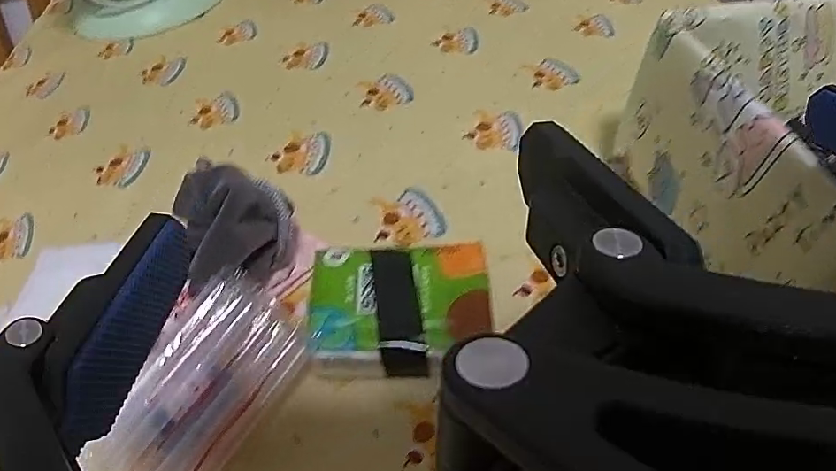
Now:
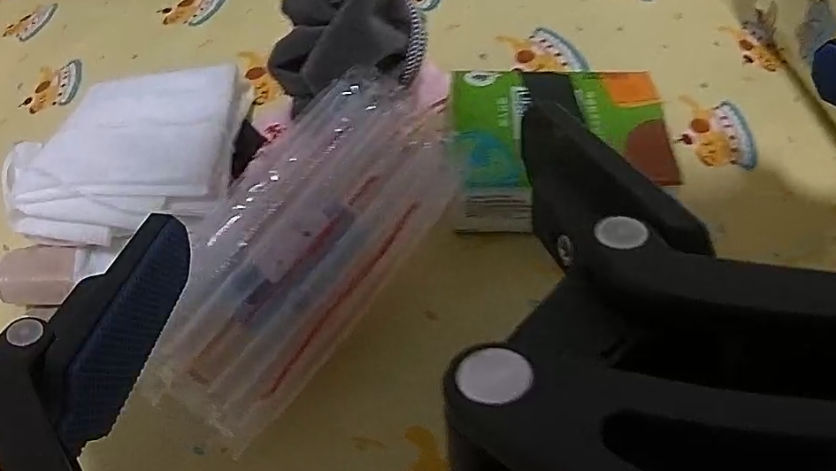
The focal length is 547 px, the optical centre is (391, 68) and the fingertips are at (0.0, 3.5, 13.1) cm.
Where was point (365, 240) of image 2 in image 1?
[239, 391]
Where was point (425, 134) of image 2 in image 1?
[281, 313]
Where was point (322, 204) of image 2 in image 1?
[206, 368]
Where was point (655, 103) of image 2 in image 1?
[481, 272]
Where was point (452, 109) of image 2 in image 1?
[311, 284]
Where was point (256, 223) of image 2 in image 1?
[165, 376]
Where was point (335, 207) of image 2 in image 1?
[216, 370]
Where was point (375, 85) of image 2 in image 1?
[239, 282]
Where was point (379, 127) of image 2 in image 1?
[241, 317]
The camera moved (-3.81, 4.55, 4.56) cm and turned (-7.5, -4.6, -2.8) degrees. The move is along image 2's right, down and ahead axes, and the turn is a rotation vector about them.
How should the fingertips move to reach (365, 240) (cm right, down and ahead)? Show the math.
Match in image 1: (239, 391)
Lens distortion: too large to triangulate
Depth by eye ≈ 12.7 cm
Right of the camera = (x - centre x) * depth / focal length = (365 - 391) * 12.7 / 547 = -0.6 cm
Down from the camera = (y - centre y) * depth / focal length = (240 - 68) * 12.7 / 547 = 4.0 cm
Offset = (right, down, depth) - fingertips = (-0.6, 4.0, 12.7) - (0.0, 3.5, 13.1) = (-0.6, 0.5, -0.4) cm
Between the fingers? yes
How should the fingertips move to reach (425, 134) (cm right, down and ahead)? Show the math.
Match in image 1: (281, 313)
Lens distortion: too large to triangulate
Depth by eye ≈ 14.0 cm
Right of the camera = (x - centre x) * depth / focal length = (425 - 391) * 14.0 / 547 = 0.9 cm
Down from the camera = (y - centre y) * depth / focal length = (134 - 68) * 14.0 / 547 = 1.7 cm
Offset = (right, down, depth) - fingertips = (0.9, 1.7, 14.0) - (0.0, 3.5, 13.1) = (0.9, -1.8, 0.9) cm
Between the fingers? maybe
